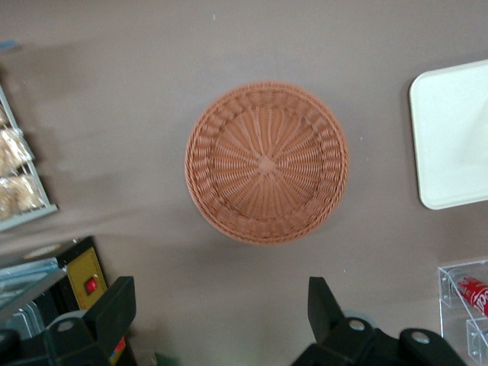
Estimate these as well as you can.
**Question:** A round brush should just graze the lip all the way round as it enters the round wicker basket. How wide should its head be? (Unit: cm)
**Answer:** ~27 cm

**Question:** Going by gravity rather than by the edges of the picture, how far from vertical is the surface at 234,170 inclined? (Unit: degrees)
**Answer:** ~89 degrees

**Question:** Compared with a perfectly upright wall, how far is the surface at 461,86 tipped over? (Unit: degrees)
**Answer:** ~89 degrees

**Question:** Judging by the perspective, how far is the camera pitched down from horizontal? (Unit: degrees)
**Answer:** ~81 degrees

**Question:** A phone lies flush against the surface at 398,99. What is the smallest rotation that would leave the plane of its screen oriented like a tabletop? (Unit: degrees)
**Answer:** ~0 degrees

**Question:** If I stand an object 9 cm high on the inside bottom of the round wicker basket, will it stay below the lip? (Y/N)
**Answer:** N

